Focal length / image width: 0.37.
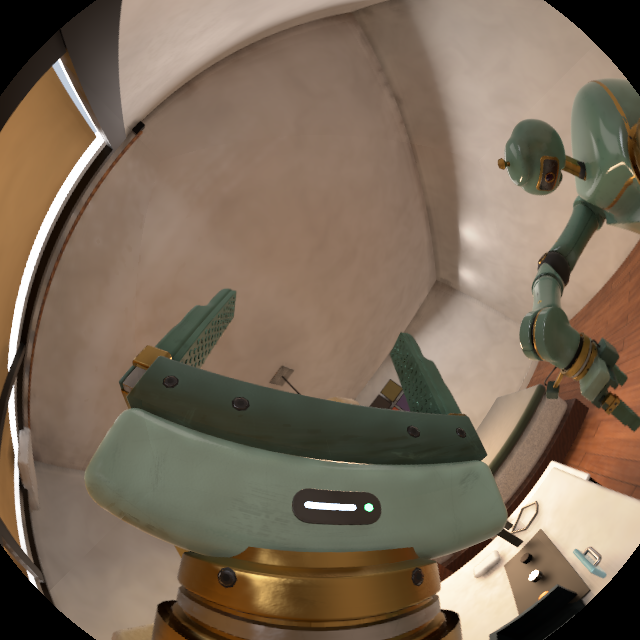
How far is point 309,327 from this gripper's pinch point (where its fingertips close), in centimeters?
224.3

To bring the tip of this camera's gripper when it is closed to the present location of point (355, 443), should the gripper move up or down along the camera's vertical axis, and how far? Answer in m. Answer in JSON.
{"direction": "down", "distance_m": 0.029}

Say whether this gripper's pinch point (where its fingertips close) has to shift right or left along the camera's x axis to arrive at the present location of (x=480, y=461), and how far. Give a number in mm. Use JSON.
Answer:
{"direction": "right", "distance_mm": 53}

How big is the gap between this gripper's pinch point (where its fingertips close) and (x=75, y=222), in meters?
1.294

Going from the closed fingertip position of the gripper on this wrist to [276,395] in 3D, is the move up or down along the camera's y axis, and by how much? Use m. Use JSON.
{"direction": "down", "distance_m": 0.018}

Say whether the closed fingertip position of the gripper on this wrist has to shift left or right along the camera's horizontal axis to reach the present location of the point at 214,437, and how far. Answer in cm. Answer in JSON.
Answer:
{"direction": "left", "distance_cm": 2.3}

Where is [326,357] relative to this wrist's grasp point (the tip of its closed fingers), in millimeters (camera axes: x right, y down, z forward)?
(82, 465, 2758)

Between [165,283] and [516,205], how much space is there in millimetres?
3256

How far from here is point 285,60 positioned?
85.1cm

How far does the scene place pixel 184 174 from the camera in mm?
977

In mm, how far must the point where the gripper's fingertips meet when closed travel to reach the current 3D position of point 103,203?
1390

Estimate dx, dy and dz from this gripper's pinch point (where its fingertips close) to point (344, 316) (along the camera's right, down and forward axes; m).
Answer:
(0.287, -0.044, 2.587)

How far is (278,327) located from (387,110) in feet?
7.867

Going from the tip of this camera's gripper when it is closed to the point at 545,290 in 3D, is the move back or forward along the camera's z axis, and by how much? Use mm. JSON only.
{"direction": "forward", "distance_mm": 131}

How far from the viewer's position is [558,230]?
1.429 m

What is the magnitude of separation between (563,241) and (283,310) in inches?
76.14

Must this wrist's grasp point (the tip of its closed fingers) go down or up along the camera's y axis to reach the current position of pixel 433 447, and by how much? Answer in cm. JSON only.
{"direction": "down", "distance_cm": 3.5}

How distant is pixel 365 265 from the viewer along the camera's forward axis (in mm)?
2541

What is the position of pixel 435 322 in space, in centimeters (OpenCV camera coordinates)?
(228.0, 4.9, 426.8)

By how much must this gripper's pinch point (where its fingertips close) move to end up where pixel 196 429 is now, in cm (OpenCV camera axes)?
(-2.8, 2.3, -10.6)
